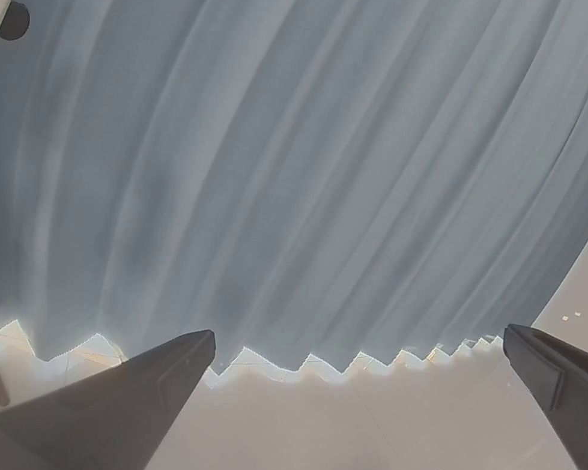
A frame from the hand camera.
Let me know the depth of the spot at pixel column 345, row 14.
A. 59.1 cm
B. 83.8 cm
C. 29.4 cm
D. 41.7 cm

D

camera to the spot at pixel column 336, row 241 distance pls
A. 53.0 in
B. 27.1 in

B

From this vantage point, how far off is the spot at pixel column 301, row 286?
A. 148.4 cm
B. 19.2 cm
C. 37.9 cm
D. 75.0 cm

D

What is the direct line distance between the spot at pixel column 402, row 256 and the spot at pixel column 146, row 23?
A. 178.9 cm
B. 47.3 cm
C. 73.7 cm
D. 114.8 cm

C

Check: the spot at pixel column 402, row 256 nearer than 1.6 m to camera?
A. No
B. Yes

B

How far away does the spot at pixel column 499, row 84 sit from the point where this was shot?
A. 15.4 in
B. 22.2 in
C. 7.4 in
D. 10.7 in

B

